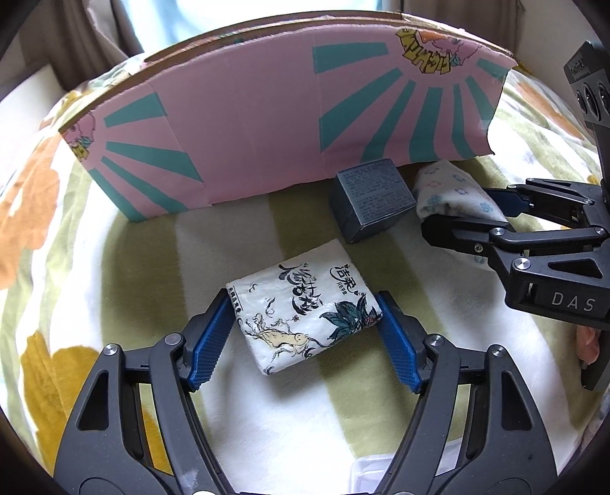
Question: How far from the camera would you say pixel (192, 366) is? [millimetres]
Answer: 65

Question: Is pixel (157, 265) or is pixel (402, 343) the farther one from the camera?
Answer: pixel (157, 265)

Question: Next, the distance between pixel (402, 343) and pixel (157, 265). [millimetres]
Answer: 148

Question: Pixel (434, 138) to pixel (351, 169), how far? [millimetres]
Answer: 73

Question: distance from camera to pixel (351, 169)? [millimetres]
Answer: 127

Question: Any idea how far pixel (315, 41) is from pixel (192, 366)? [millimetres]
Answer: 141

Question: Which one is deeper in the image, pixel (434, 138) or pixel (315, 41)?
Answer: pixel (434, 138)

Question: From the camera, how far is pixel (408, 149)? [millimetres]
Answer: 144

